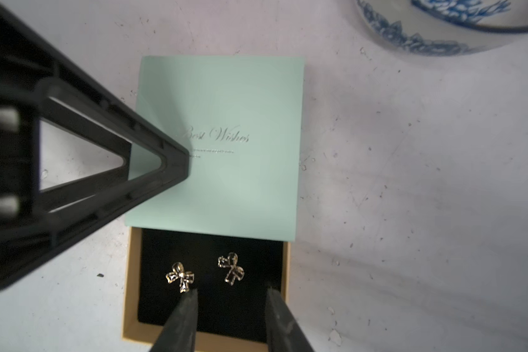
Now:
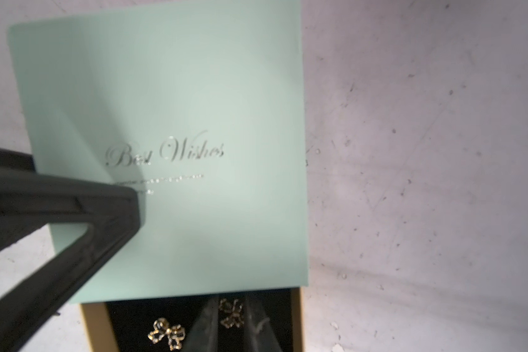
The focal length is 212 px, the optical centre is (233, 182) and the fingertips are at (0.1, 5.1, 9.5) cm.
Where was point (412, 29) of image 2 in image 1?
[377, 83]
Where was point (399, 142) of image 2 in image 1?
[374, 157]
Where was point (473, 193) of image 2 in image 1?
[438, 200]
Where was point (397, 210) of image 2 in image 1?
[378, 209]
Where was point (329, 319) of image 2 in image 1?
[326, 304]
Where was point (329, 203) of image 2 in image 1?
[323, 199]
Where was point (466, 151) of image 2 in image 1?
[428, 167]
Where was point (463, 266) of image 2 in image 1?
[440, 262]
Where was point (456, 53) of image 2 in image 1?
[409, 99]
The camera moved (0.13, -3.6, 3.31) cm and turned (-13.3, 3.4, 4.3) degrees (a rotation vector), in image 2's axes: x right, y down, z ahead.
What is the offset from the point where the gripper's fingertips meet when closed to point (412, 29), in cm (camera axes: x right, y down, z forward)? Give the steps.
Match in image 1: (377, 83)
Lens distortion: small
Corrected for the turn = (377, 83) rotated by (13.3, -3.4, -4.3) degrees = (369, 8)
Shift in x = 369 - 412 = -43 px
Pixels from centre = 369 - 233 = 136 px
Depth = (focal length * move right - pixels from centre * move ahead) / shift = (212 * 0.13 - 136 * 3.31) / (-43) = (27.56 - 450.16) / (-43) = -422.6 / (-43) = 9.8 cm
Right of the camera ~ 8.4 cm
Down from the camera ~ -6.6 cm
From the fingertips = (right, down, depth) - fingertips = (8.4, -6.6, 9.8) - (0.1, 5.1, 9.5) = (8.3, -11.7, 0.3) cm
Between the fingers? no
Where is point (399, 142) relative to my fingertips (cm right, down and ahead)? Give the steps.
Match in image 1: (374, 157)
Lens distortion: small
Corrected for the turn = (374, 157) rotated by (13.3, -3.4, -4.3) degrees = (360, 96)
Shift in y = 96 - 142 = -46 px
Pixels from centre = 96 - 182 = -86 px
Depth = (focal length * move down - pixels from centre * move ahead) / shift = (212 * (-3.6) - (-86) * 3.31) / (-46) = (-763.2 - (-284.66)) / (-46) = -478.54 / (-46) = 10.4 cm
Right of the camera ~ 8.2 cm
Down from the camera ~ -1.8 cm
From the fingertips = (right, down, depth) - fingertips = (8.2, -1.8, 10.4) - (0.1, 5.1, 9.5) = (8.1, -6.9, 0.9) cm
Between the fingers? no
